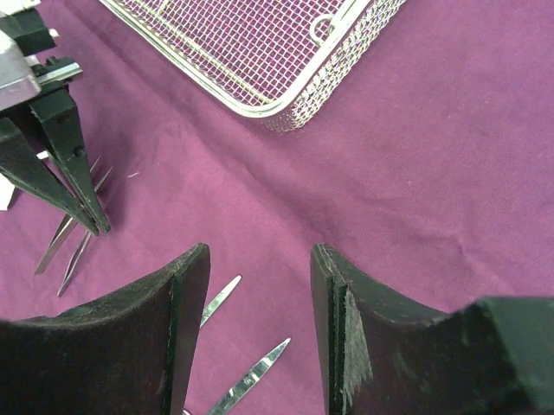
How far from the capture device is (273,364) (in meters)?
0.252

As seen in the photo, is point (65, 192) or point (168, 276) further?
point (65, 192)

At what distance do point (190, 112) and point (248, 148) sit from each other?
6.2 centimetres

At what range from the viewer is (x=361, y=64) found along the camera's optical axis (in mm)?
239

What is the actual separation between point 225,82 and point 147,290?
0.711 ft

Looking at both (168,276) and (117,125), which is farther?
(117,125)

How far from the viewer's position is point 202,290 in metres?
0.130

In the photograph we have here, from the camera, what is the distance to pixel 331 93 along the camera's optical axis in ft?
0.803

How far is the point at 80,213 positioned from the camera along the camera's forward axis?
25.5cm

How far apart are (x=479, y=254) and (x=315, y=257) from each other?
0.137 meters

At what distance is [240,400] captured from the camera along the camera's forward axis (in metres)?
0.259

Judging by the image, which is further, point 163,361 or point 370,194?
point 370,194

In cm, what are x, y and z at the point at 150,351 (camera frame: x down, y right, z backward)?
(3.1, -2.8, -7.4)

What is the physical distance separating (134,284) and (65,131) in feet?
0.539

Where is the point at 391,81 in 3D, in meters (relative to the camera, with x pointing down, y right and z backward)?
(-0.089, 0.078, -0.232)

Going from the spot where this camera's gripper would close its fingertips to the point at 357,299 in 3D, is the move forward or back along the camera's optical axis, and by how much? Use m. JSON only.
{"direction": "back", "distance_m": 0.067}

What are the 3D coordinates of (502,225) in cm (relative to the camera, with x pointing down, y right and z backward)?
(0.9, 13.9, -20.9)

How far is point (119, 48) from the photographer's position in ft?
0.994

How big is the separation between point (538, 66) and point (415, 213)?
0.376 feet

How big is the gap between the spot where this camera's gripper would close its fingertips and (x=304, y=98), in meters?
0.097

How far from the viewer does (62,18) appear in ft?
1.061

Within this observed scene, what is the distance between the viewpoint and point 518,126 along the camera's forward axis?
20.8 cm

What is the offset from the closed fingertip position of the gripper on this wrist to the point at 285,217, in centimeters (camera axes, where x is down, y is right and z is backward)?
(-1.2, 1.4, -10.2)

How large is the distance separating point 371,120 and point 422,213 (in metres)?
0.072

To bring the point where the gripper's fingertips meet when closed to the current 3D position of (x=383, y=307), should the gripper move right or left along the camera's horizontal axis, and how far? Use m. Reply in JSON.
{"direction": "right", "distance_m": 0.032}

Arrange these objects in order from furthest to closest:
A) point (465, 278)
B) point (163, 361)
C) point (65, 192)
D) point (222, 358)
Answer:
point (222, 358), point (65, 192), point (465, 278), point (163, 361)

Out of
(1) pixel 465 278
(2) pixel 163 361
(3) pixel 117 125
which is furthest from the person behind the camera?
(3) pixel 117 125
